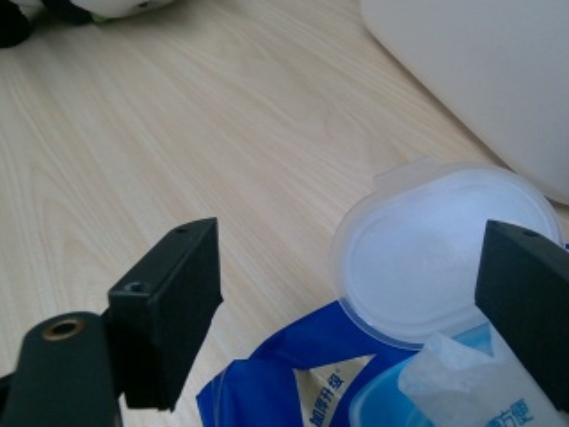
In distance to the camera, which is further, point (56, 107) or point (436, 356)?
point (56, 107)

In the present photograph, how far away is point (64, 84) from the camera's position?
13.57 inches

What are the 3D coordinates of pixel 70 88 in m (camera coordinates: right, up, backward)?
(-0.181, 0.107, -0.339)

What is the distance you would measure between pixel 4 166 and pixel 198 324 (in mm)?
278

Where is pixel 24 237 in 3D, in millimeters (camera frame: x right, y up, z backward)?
(-158, -15, -245)

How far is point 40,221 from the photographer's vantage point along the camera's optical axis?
250mm

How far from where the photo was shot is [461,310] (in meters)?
0.136

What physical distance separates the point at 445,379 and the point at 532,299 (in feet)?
0.154

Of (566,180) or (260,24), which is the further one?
(260,24)

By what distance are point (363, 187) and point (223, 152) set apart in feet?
0.322

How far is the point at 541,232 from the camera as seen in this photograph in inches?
5.49

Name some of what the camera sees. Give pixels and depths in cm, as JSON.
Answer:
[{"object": "wipe", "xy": [454, 374], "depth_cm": 11.2}]

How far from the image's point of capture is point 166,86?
1.046ft

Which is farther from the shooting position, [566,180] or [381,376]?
[566,180]

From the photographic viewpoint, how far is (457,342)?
0.129 metres

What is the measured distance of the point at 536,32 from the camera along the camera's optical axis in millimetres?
155

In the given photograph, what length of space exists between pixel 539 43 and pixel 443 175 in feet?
0.230

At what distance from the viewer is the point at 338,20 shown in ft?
1.115
